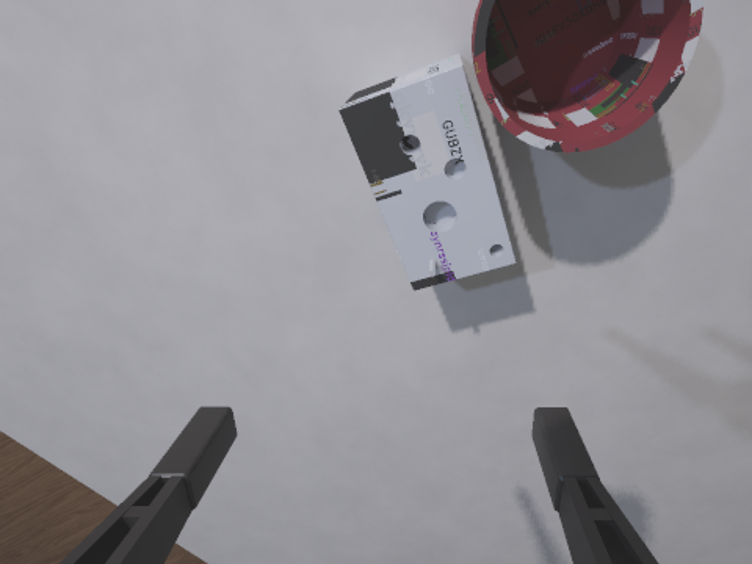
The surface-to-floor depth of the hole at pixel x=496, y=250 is 0.9 cm.
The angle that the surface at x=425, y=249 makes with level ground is 0 deg.
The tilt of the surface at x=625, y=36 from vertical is 8 deg.
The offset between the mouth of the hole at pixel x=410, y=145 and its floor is 1.3 cm.
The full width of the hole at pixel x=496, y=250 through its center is 0.9 cm.
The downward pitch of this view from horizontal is 57 deg.
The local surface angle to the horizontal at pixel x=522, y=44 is 0 deg.
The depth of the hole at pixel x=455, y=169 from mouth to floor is 0.8 cm.
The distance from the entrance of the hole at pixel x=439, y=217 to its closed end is 1.1 cm.
